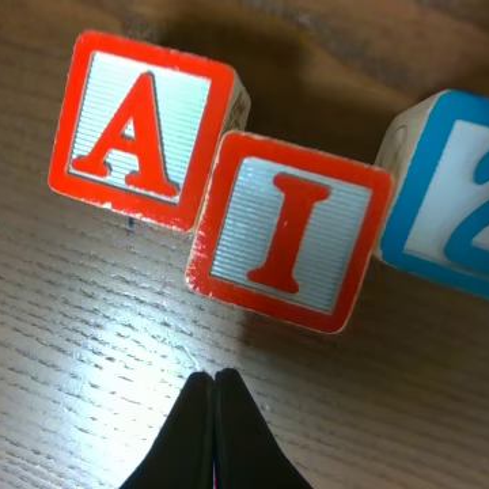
which way should the block at column 155, row 99 move sideways to be horizontally centered in the image? one word please.
Right
Does the block at column 155, row 99 exceed the width that fits between gripper fingers opened to 5 cm? (yes/no)
No
